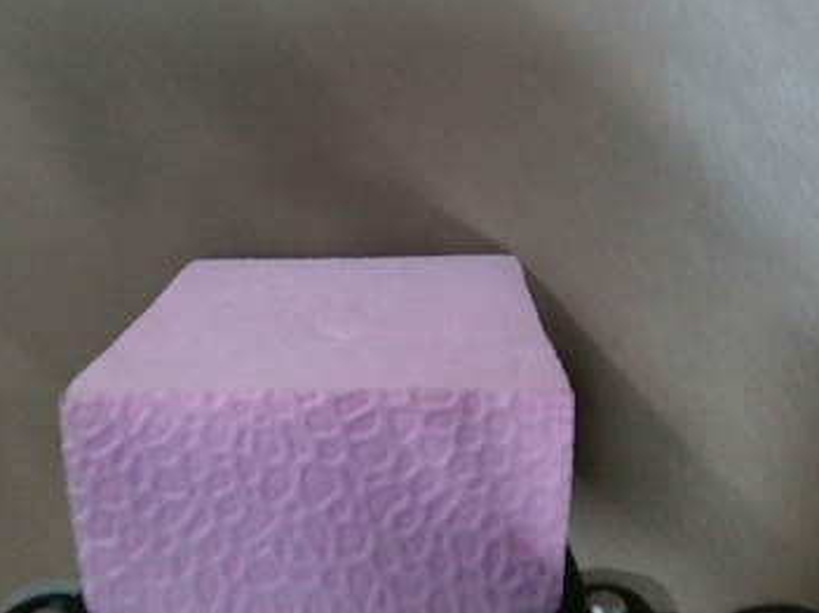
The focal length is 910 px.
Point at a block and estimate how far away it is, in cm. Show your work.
Location: (320, 449)
Opposite edges: (71, 500), (569, 500)
Apparent size = 569 − 71 = 498 px
Actual size ≈ 5.9 cm
Depth = focal length × actual size / apparent size = 910 × 5.9 / 498 = 10.8 cm
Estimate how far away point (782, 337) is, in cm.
15.6
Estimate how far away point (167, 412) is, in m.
0.105
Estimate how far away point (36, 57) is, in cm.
17.3
